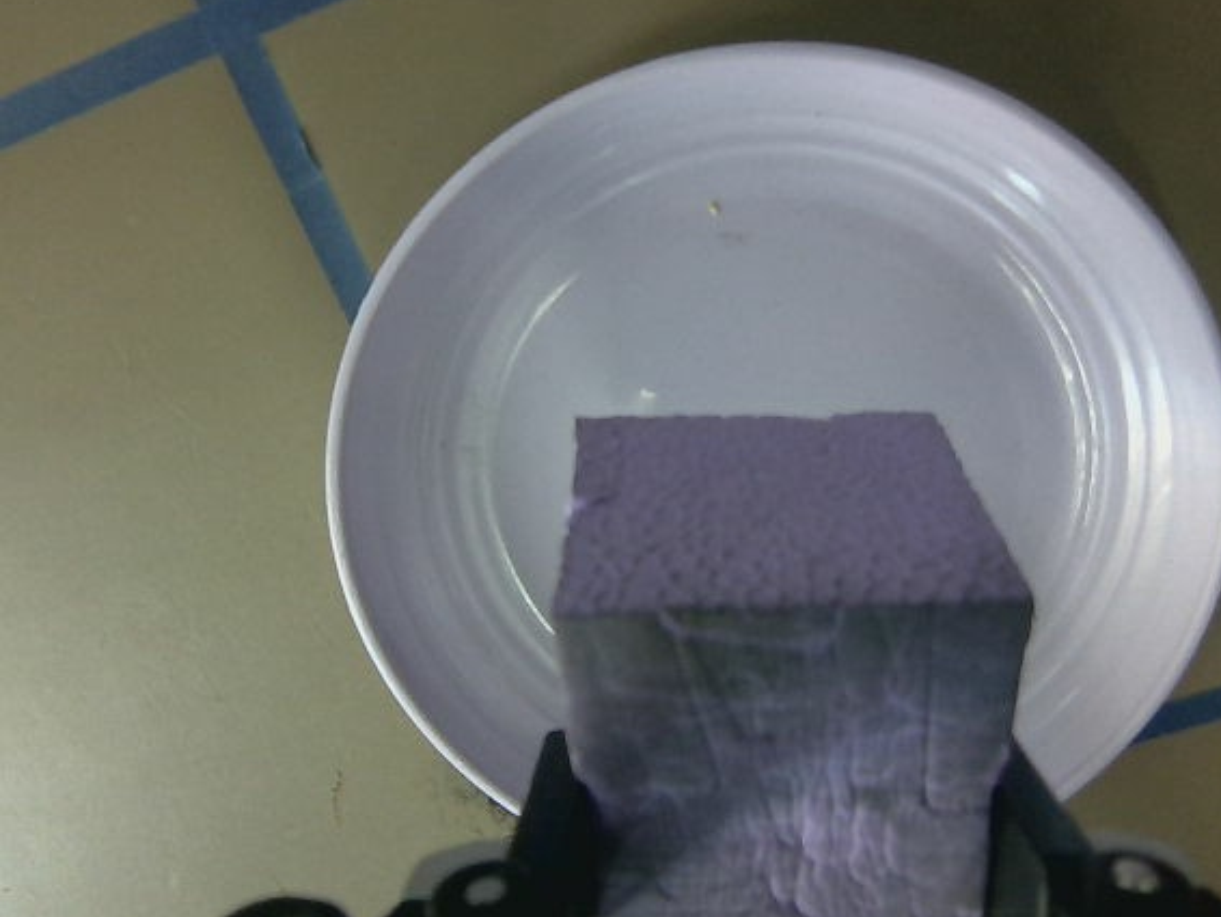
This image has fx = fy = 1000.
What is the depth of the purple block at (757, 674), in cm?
12.1
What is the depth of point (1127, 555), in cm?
23.6
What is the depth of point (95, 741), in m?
0.275
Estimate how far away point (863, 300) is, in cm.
22.9
